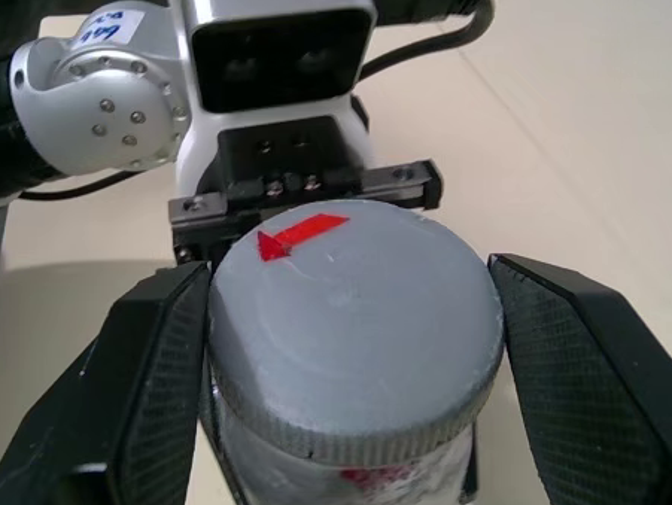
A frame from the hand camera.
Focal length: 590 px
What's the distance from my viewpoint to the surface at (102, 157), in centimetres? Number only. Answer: 22.7
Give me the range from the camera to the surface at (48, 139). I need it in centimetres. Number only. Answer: 21.6
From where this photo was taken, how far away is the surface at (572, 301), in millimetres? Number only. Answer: 81
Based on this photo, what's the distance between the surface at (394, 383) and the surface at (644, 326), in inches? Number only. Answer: 1.3
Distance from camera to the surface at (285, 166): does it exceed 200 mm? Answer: no
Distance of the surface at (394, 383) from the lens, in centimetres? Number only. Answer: 8.5
